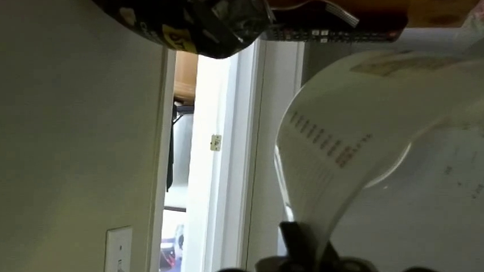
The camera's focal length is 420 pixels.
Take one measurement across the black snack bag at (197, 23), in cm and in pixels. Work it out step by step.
Actual size ~ 16.0 cm
Endpoints: (120, 23), (270, 23)
Apparent size = 270 - 120 = 150 px
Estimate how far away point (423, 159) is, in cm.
20.9
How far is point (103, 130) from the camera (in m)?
0.489
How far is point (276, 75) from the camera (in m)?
1.472
